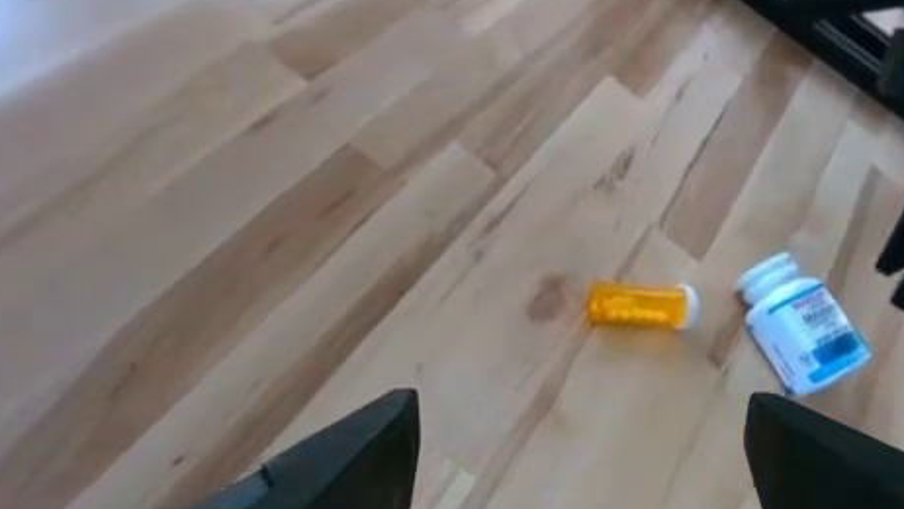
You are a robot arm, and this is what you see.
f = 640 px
Numbering the items starting from the image's right edge, which gets number 1, the orange white-capped bottle at (623, 304) or the white bottle at (814, 347)? -> the white bottle
If a robot correctly reported which side of the orange white-capped bottle at (623, 304) the white bottle at (814, 347) is on, what did it report, right or left? -> right
